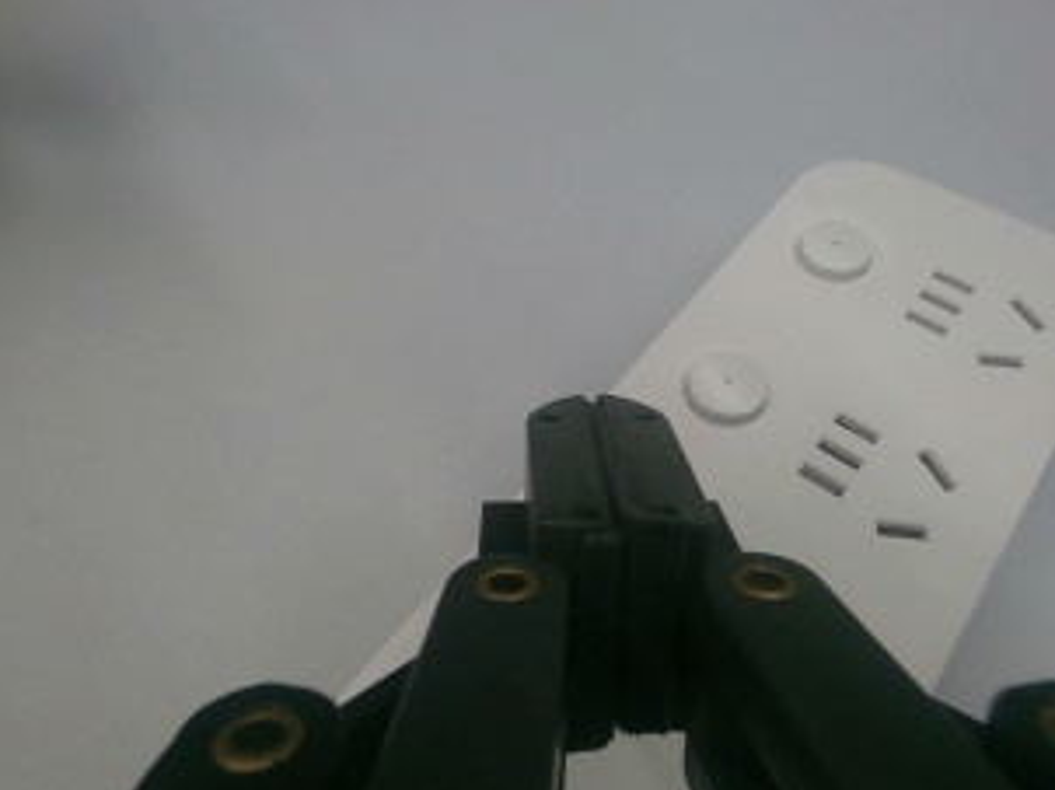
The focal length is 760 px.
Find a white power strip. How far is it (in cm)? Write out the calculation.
Position in the image: (889, 368)
Endpoints: (732, 256), (1032, 491)
Apparent size = √((1032 - 732)² + (491 - 256)²) = 381 px
Actual size ≈ 6.8 cm
Distance from the camera = focal length · actual size / apparent size = 760 · 6.8 / 381 = 13.6 cm
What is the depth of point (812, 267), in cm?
15.3
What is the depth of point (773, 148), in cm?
22.3
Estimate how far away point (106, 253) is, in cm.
21.2
